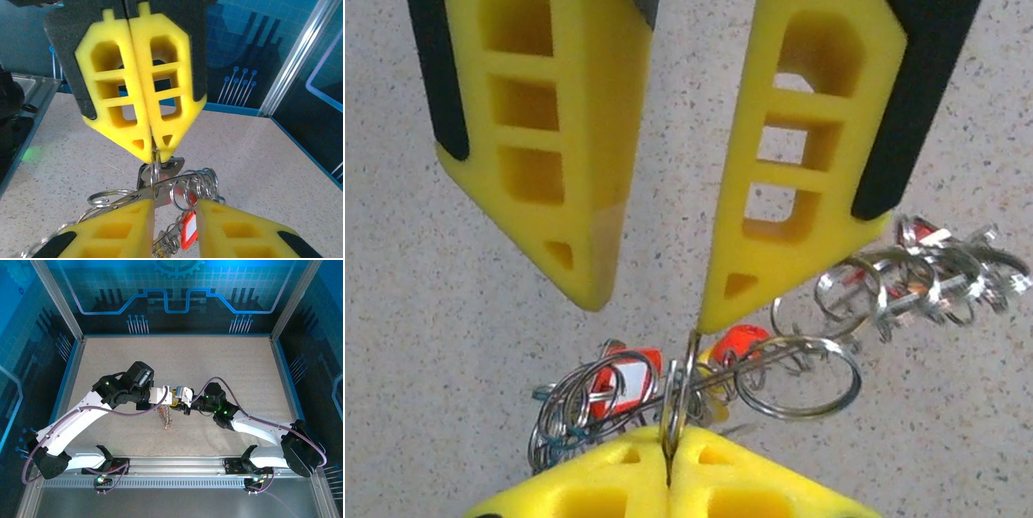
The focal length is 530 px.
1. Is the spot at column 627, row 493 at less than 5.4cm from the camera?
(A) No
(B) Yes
(A)
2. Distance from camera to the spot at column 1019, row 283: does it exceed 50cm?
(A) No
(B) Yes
(A)
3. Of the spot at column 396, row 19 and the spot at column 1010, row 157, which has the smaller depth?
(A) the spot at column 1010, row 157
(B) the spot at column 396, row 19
(A)
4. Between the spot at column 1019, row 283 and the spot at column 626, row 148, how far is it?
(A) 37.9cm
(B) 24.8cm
(B)
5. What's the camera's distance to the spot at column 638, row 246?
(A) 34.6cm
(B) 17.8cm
(A)
